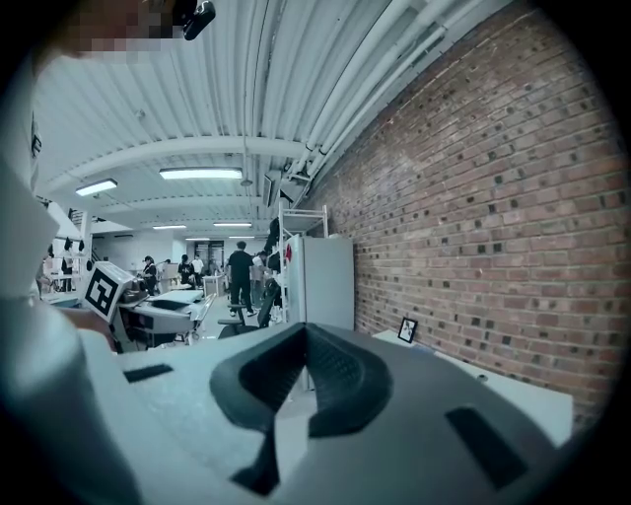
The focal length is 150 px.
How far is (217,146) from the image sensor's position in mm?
1393

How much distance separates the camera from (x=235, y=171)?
1674 mm

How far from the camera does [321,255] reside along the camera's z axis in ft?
4.134

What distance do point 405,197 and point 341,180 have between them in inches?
36.57

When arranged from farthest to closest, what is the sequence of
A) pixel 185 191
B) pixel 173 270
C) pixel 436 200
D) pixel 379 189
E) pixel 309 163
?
pixel 173 270
pixel 185 191
pixel 309 163
pixel 379 189
pixel 436 200

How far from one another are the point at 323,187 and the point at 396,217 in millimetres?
1395

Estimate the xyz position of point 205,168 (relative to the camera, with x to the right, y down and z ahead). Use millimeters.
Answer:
(-1304, -1067, 1515)

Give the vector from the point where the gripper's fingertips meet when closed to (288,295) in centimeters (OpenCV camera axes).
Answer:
(-21.1, 40.2, 143.4)

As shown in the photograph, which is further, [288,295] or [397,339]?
[288,295]

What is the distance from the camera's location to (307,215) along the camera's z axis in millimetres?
1824

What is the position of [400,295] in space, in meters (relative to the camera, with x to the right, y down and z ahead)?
(0.648, 0.303, 0.934)

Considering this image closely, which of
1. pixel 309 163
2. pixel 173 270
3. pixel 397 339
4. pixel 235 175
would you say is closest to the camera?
pixel 397 339

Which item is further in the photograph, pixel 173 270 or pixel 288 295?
pixel 173 270

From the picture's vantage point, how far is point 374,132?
1051mm

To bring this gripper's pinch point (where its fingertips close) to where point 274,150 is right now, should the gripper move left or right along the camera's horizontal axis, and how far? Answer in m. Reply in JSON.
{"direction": "left", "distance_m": 0.430}

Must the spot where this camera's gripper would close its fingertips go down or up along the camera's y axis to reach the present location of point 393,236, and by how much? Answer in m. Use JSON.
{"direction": "up", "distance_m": 0.172}

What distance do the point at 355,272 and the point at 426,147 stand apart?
1.184 m

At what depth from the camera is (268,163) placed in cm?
219.1

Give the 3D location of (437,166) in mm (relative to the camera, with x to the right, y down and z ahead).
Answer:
(735, -495, 627)

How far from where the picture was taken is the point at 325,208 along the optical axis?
1871 mm

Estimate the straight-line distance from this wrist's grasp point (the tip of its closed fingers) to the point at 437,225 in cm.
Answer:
95.5

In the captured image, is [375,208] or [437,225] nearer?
[437,225]

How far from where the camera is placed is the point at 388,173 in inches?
38.63

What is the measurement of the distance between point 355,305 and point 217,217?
13.648ft

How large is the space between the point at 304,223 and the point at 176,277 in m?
3.435

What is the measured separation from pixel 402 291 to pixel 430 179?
74.6 cm

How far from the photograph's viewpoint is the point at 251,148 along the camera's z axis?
1575 mm
